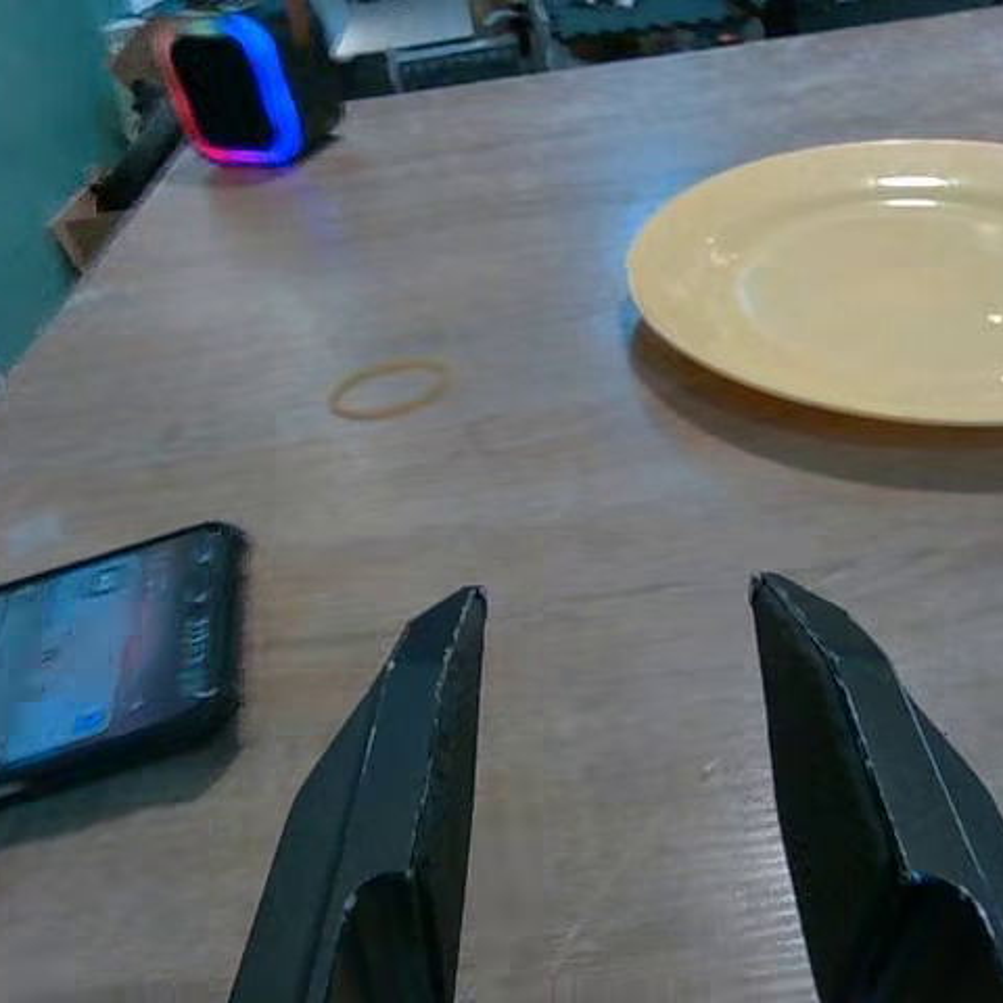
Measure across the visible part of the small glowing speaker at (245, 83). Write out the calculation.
Real span ~ 9.9 cm
Opposite edges: (177, 109), (327, 53)
Span in the image = sqrt((327 - 177)**2 + (109 - 53)**2) = 160 px
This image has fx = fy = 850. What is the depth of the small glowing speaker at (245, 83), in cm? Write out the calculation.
Distance = focal length * real span / span in the image = 850 * 9.9 / 160 = 52.6 cm
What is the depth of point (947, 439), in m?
0.252
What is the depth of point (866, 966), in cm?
7.1
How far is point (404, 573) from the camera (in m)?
0.238
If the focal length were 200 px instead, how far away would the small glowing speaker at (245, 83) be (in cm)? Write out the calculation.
Distance = focal length * real span / span in the image = 200 * 9.9 / 160 = 12.4 cm
